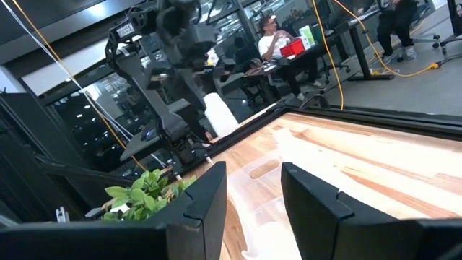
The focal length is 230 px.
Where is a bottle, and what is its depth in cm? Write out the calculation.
Location: (221, 119)
Endpoints: (208, 120), (228, 107)
Apparent span = √((228 - 208)² + (120 - 107)²) = 24 px
True span ≈ 4.1 cm
Distance from the camera = focal length · true span / apparent span = 230 · 4.1 / 24 = 39.3 cm
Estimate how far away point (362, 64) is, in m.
3.131
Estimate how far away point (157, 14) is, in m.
0.437
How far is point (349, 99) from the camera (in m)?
2.889
